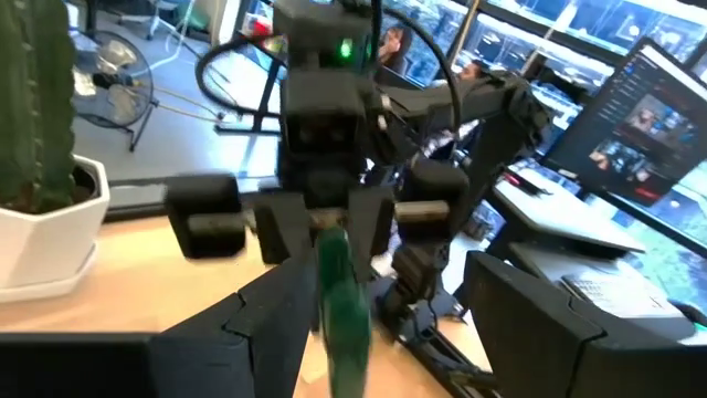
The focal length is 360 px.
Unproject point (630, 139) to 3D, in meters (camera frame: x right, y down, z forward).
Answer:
(0.774, -0.177, 1.002)

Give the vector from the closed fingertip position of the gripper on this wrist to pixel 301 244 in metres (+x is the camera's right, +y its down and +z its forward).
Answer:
(-0.041, 0.005, 0.091)

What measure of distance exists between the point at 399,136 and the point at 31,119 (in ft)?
1.15

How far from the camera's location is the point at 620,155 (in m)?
1.03

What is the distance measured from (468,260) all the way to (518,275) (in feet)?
0.06

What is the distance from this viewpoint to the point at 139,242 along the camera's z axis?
55.8 centimetres

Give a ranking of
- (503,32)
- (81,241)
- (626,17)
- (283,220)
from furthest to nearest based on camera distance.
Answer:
1. (503,32)
2. (626,17)
3. (81,241)
4. (283,220)

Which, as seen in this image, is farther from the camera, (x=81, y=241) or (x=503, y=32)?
(x=503, y=32)

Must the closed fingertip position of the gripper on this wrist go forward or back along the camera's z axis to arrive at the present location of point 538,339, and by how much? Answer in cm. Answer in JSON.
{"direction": "back", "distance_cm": 4.0}

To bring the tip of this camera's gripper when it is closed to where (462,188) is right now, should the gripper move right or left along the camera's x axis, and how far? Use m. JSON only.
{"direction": "right", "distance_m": 0.058}

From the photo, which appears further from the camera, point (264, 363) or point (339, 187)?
point (339, 187)

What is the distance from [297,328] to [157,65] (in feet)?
13.65

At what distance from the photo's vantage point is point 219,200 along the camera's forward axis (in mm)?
209

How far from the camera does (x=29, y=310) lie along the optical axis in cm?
41.1

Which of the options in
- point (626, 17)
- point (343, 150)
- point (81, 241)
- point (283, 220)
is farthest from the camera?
point (626, 17)

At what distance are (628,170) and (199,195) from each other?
127.8 cm

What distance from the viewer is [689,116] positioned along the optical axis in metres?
1.01

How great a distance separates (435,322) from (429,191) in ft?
1.52

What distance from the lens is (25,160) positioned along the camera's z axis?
35.8 centimetres

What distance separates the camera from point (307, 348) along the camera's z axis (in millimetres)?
524

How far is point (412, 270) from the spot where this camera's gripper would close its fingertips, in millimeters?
468

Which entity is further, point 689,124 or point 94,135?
point 94,135

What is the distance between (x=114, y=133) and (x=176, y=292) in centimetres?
228.3

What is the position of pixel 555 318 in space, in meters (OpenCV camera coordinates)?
(0.036, 0.021, 0.065)

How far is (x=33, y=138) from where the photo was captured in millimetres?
347

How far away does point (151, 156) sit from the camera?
2264 millimetres

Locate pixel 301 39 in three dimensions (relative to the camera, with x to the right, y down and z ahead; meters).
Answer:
(-0.038, -0.110, 0.240)
